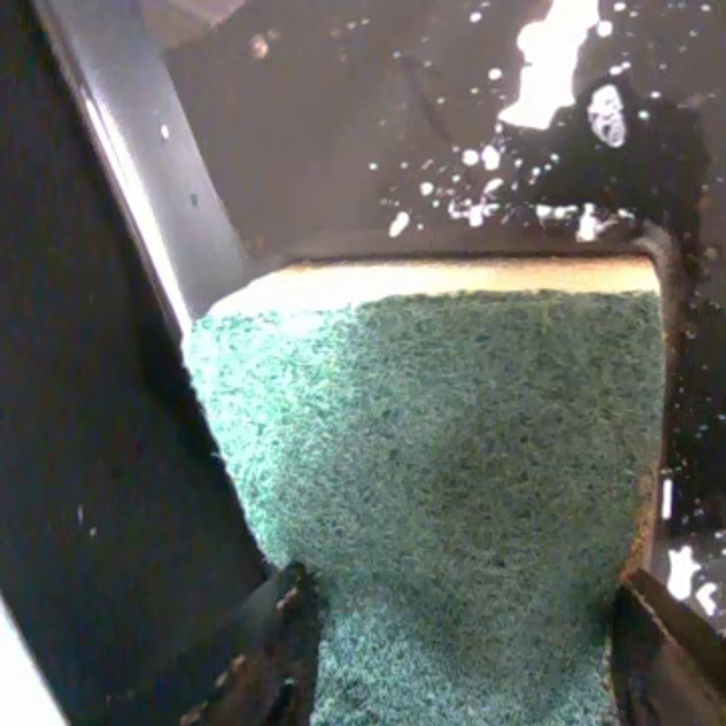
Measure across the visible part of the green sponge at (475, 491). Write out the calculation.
Real span ≈ 5.4 cm
Opposite edges: (236, 491), (656, 491)
Span in the image = 656 - 236 = 420 px
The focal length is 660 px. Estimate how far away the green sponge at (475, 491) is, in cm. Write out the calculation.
Depth = focal length * real span / span in the image = 660 * 5.4 / 420 = 8.5 cm
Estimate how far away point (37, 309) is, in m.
0.09
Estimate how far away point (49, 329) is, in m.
0.09
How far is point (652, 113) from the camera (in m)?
0.09
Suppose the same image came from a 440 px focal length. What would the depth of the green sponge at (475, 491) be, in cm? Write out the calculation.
Depth = focal length * real span / span in the image = 440 * 5.4 / 420 = 5.7 cm
